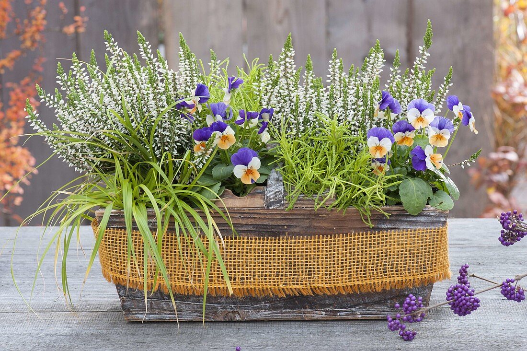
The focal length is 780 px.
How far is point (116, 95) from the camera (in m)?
0.93
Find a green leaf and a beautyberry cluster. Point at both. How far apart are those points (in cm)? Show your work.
Green leaf: at (415, 194), depth ≈ 87.2 cm
Beautyberry cluster: at (406, 317), depth ≈ 87.5 cm
Gap in the image plane ≈ 13.8 cm
Depth gap = 87.5 − 87.2 = 0.3 cm
Total distance = √(gap in the image plane² + depth gap²) = √(13.8² + 0.3²) = 13.8 cm
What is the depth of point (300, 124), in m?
0.95
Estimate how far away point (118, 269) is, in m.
0.92
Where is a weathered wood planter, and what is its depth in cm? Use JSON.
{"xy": [286, 263], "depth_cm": 91.4}
